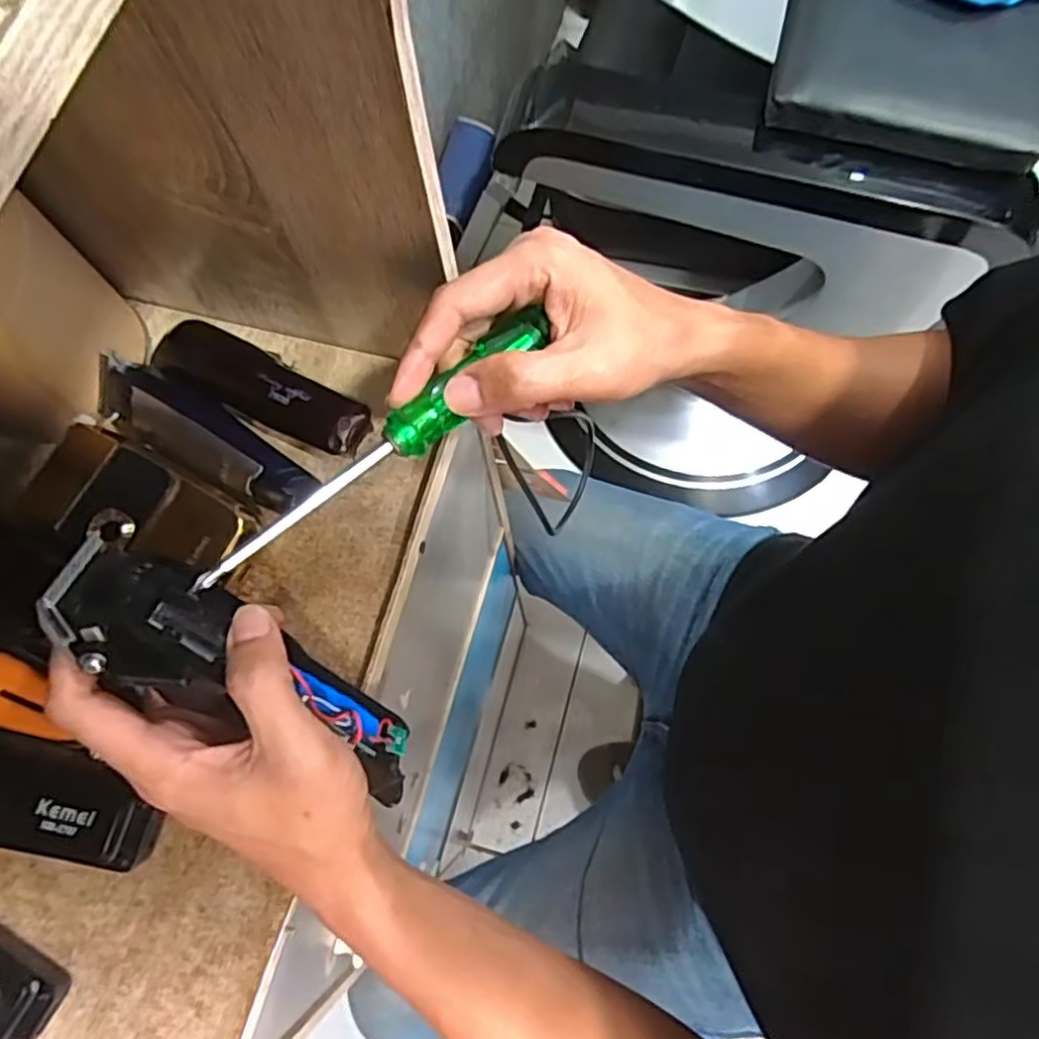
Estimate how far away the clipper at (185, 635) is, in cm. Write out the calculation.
Edges: (65, 565), (395, 806)
Real span: about 17.5 cm
Apparent span = sqrt((395 - 65)^2 + (806 - 565)^2) = 409 px
Focal length: about 700 px
Distance from the camera = focal length * real span / apparent span = 700 * 17.5 / 409 = 30.0 cm
